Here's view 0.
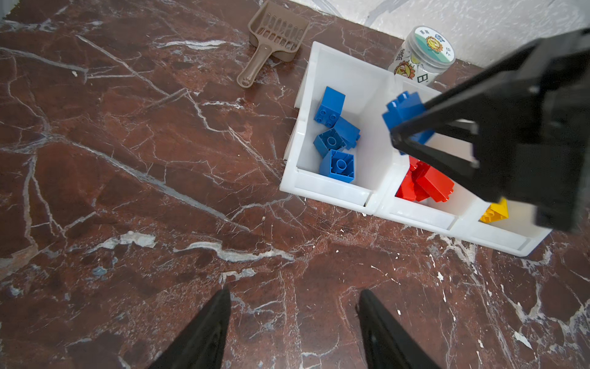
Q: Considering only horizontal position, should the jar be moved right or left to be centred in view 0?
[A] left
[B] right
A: A
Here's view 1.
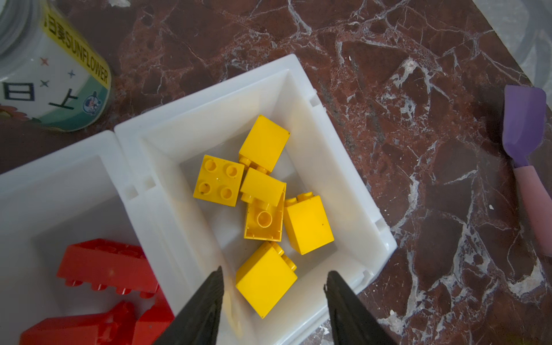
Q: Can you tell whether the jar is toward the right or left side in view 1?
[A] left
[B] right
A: A
